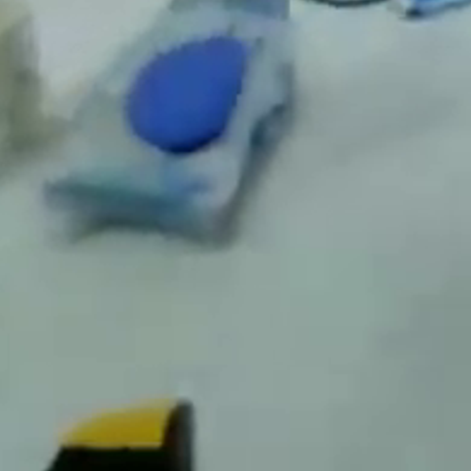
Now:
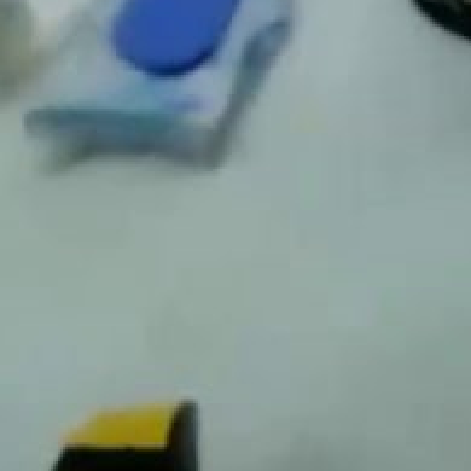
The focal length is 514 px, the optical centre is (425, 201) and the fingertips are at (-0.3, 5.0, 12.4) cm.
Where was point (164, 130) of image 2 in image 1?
[176, 211]
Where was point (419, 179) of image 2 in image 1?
[419, 260]
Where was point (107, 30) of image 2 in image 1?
[120, 103]
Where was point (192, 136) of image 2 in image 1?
[202, 218]
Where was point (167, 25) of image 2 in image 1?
[177, 102]
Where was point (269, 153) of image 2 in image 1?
[277, 231]
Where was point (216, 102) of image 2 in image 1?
[225, 184]
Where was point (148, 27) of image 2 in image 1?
[159, 103]
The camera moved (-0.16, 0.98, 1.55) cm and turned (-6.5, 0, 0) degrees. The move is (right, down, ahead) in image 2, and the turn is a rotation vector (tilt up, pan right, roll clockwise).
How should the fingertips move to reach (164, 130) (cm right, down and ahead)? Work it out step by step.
In image 1: (176, 211)
Lens distortion: too large to triangulate
Depth by eye ≈ 20.5 cm
Right of the camera ≈ -11.5 cm
Down from the camera ≈ -3.1 cm
Offset = (right, down, depth) - fingertips = (-11.5, -3.1, 20.5) - (-0.3, 5.0, 12.4) = (-11.2, -8.1, 8.1) cm
Between the fingers? no
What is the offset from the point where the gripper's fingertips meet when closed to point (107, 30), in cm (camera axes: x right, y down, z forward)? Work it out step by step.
In image 1: (120, 103)
Lens distortion: too large to triangulate
Depth by eye ≈ 23.9 cm
Right of the camera ≈ -18.0 cm
Down from the camera ≈ -9.7 cm
Offset = (right, down, depth) - fingertips = (-18.0, -9.7, 23.9) - (-0.3, 5.0, 12.4) = (-17.7, -14.7, 11.5) cm
Between the fingers? no
